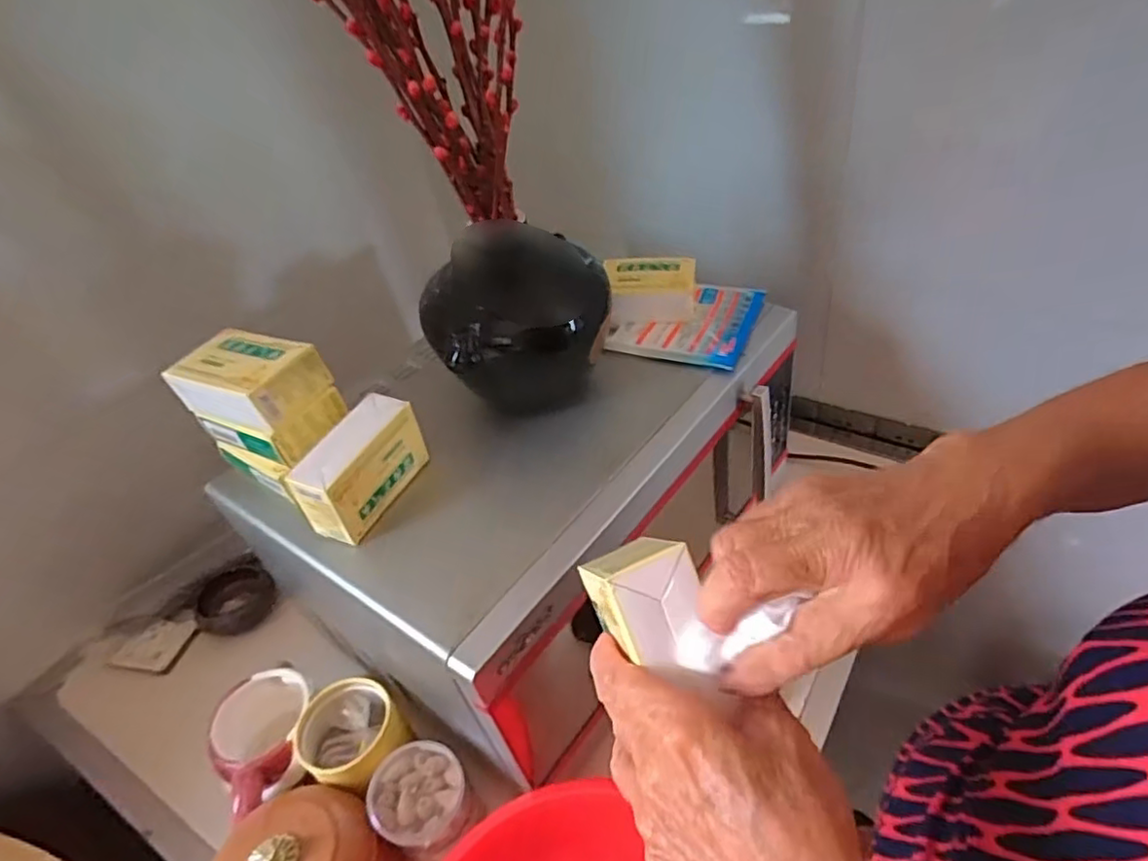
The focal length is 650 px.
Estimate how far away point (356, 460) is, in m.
0.502
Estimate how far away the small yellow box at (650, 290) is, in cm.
70.8
